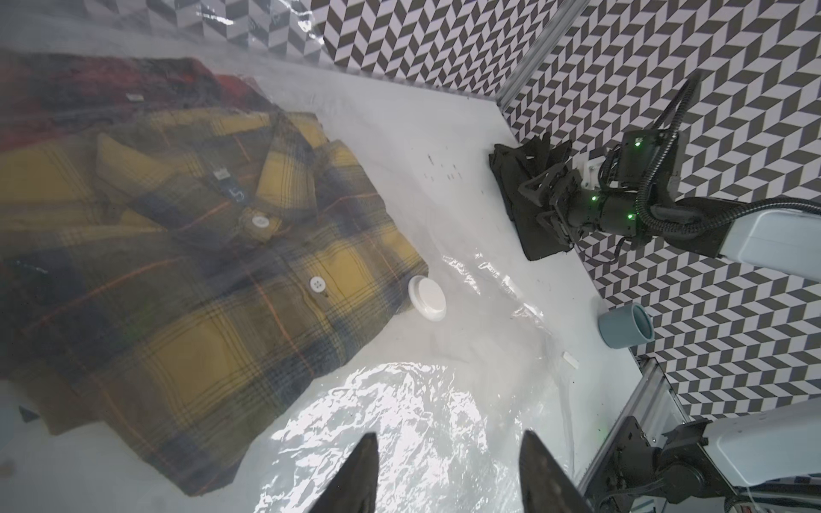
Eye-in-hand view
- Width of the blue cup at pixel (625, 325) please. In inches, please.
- 4.0 inches.
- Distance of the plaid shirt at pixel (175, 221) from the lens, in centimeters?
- 23.3 centimeters.
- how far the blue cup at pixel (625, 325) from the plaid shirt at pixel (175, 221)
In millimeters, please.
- 685 millimeters.
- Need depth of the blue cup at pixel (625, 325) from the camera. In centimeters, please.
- 55.2 centimeters.
